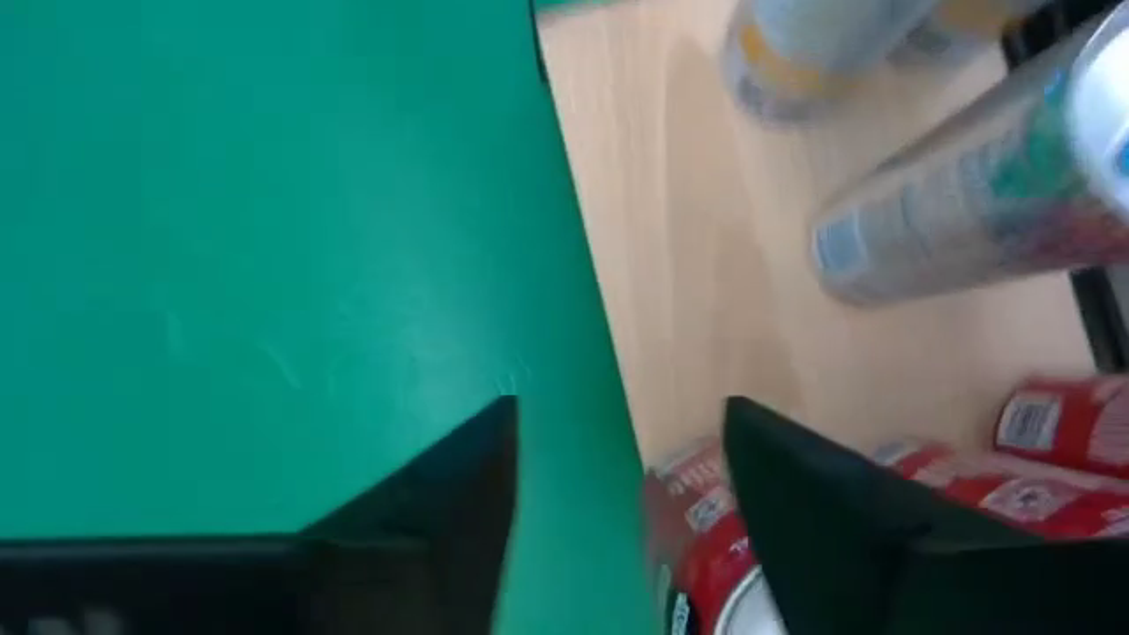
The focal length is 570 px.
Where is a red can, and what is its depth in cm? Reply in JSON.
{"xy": [1064, 415], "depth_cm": 19.9}
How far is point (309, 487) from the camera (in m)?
0.274
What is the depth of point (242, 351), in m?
0.281
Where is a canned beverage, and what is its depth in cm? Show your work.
Pixel: (994, 203)
Edges: (956, 116), (1057, 269)
Size in the image = √((1057 - 956)² + (269 - 116)²) = 183 px
Actual size ≈ 4.7 cm
Depth = focal length · actual size / size in the image = 570 · 4.7 / 183 = 14.6 cm
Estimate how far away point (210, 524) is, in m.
0.272
